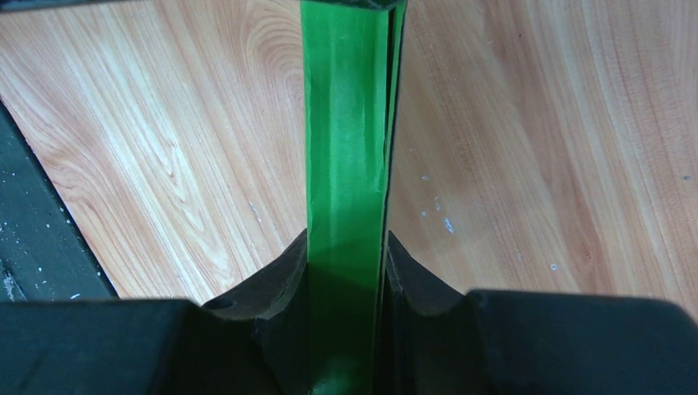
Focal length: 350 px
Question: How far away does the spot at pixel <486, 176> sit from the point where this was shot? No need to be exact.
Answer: 17 centimeters, roughly.

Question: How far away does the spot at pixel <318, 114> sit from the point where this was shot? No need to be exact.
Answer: 9 centimeters, roughly.

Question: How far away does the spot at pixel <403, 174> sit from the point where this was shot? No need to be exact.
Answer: 17 centimeters, roughly.

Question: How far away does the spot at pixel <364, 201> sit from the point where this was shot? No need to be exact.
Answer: 9 centimeters, roughly.

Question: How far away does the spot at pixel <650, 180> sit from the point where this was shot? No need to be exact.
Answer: 15 centimeters, roughly.

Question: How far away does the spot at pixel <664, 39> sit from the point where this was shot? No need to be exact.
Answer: 14 centimeters, roughly.

